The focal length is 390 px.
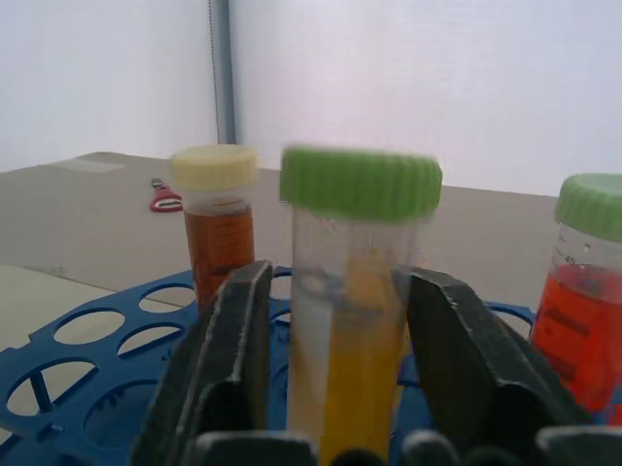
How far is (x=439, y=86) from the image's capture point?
739 mm

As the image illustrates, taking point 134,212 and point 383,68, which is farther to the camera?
point 383,68

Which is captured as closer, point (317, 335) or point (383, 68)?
point (317, 335)

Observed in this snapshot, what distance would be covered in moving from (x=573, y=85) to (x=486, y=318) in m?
0.786

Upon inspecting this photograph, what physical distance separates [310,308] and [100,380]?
9.2 centimetres

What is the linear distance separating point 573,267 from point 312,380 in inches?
3.35

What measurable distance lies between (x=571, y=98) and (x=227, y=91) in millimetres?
684

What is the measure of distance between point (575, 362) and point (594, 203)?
5.2 centimetres

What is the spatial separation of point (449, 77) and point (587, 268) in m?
0.718

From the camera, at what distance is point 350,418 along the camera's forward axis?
81 millimetres

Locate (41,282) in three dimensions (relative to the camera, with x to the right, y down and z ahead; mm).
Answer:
(-200, 38, 286)

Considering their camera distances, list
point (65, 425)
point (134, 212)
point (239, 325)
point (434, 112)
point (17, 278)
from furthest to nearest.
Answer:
point (434, 112) → point (134, 212) → point (17, 278) → point (65, 425) → point (239, 325)

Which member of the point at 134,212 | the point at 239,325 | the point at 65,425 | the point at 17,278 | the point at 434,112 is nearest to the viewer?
the point at 239,325

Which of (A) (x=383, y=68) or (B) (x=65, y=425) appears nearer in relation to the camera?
(B) (x=65, y=425)

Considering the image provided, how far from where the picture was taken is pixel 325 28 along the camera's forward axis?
30.58 inches

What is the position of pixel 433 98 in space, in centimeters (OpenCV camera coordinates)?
(25.0, -26.4, 74.9)

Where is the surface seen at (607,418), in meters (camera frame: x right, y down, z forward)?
(0.098, 0.060, 0.123)

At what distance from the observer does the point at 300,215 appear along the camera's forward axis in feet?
0.242

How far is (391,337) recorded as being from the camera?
0.077m

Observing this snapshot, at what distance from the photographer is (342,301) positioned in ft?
0.233

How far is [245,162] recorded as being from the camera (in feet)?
0.492

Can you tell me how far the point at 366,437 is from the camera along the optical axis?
0.083m

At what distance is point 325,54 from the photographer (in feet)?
2.603
